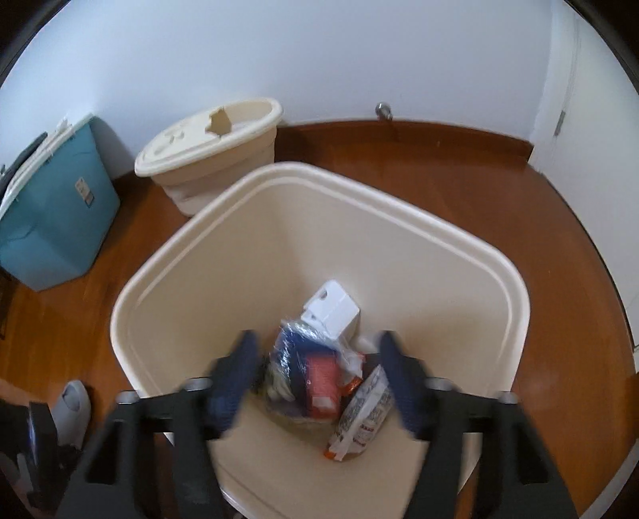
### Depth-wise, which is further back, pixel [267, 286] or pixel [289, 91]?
pixel [289, 91]

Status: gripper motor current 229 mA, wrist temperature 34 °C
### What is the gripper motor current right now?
229 mA

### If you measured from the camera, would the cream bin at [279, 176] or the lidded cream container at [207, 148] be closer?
cream bin

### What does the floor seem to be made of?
It seems to be made of reddish-brown wood.

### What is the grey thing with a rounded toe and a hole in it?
It looks like a grey slipper.

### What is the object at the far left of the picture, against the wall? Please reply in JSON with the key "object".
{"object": "blue bin"}

